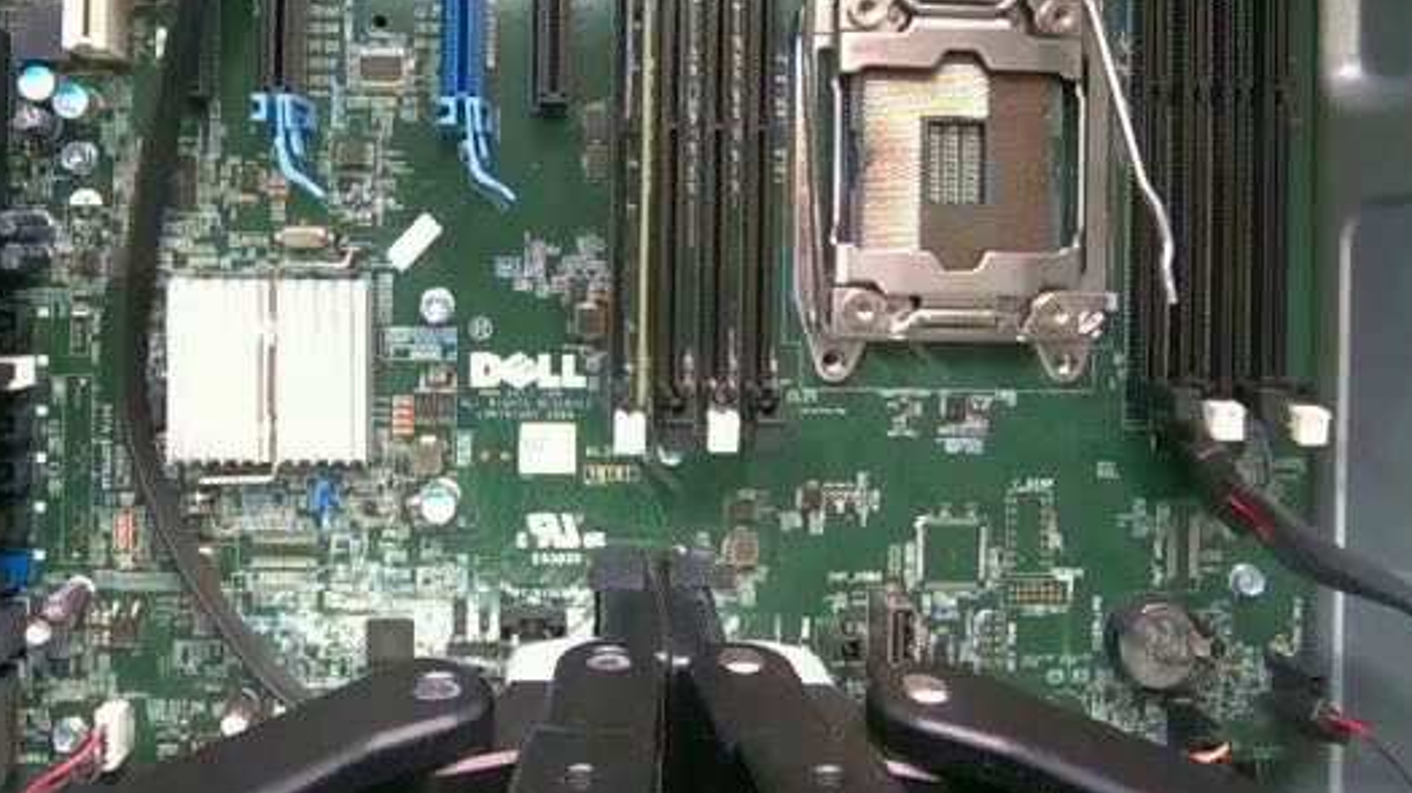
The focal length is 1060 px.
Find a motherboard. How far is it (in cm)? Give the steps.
Position in the image: (743, 124)
Edges: (12, 182), (1311, 182)
Span in the image = 1311 - 12 = 1299 px
True span ≈ 30.9 cm
Depth = focal length × true span / span in the image = 1060 × 30.9 / 1299 = 25.2 cm
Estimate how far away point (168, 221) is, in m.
0.242
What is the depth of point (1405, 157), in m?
0.233
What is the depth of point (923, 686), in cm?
10.2
